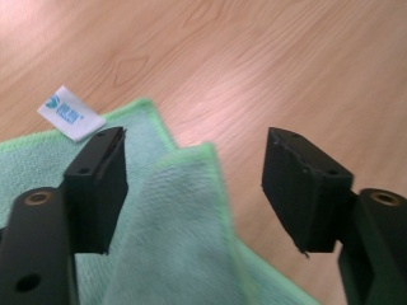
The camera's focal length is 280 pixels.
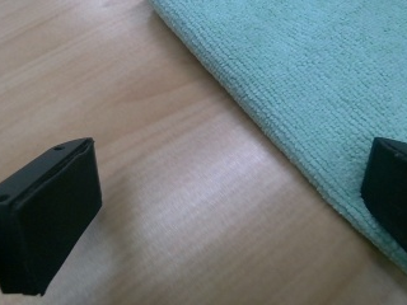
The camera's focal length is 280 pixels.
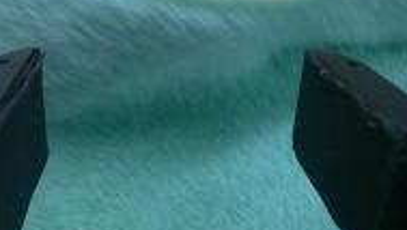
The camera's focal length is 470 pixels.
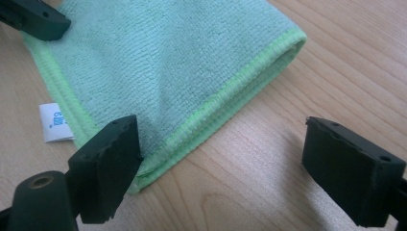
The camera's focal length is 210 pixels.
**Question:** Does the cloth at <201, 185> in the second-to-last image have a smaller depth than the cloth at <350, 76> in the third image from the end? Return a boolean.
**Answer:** false

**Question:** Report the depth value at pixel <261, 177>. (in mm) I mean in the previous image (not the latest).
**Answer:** 185

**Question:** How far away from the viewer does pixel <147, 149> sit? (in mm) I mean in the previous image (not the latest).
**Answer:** 183

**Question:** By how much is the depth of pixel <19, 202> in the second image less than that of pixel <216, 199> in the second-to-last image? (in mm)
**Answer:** 121

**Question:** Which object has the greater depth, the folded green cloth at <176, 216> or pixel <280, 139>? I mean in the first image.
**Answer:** folded green cloth at <176, 216>

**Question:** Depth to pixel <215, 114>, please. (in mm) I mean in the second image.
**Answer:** 113

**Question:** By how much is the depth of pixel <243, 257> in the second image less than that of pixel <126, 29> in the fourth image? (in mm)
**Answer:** 22

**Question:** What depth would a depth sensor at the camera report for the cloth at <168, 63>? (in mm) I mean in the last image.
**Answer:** 105

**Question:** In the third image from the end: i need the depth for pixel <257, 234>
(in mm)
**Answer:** 95

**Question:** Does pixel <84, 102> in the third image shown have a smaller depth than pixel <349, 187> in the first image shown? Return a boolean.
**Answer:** false

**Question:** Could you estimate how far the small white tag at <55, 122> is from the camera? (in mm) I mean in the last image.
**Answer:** 113

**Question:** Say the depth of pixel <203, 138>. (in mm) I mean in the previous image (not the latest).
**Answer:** 188

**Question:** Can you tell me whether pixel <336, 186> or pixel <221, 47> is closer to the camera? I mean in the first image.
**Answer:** pixel <336, 186>

